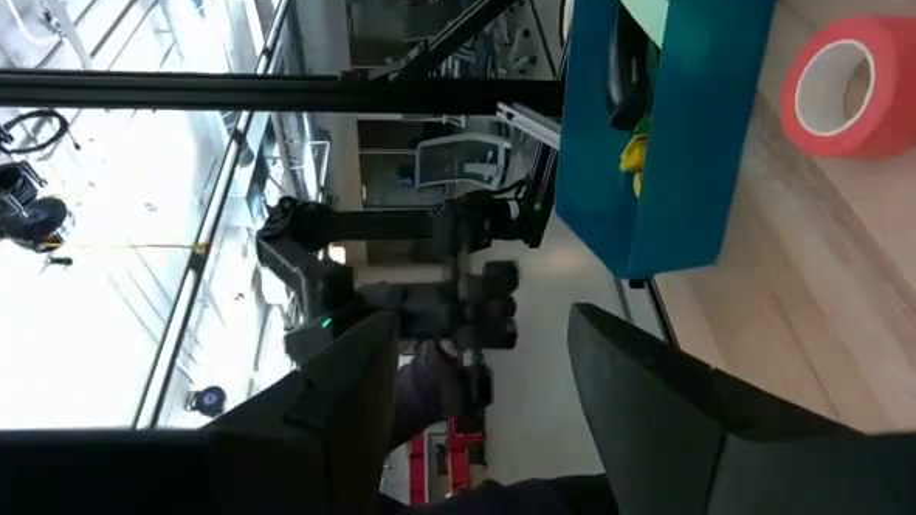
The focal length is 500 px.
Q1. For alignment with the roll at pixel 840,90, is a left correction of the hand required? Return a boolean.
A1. False

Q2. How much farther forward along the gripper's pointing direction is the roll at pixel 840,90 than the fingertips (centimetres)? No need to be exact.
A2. About 16 cm.

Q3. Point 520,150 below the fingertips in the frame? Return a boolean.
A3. False.

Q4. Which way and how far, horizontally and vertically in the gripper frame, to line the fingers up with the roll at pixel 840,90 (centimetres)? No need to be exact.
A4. 19 cm right, then 4 cm up.

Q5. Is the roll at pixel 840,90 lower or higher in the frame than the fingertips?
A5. Higher.

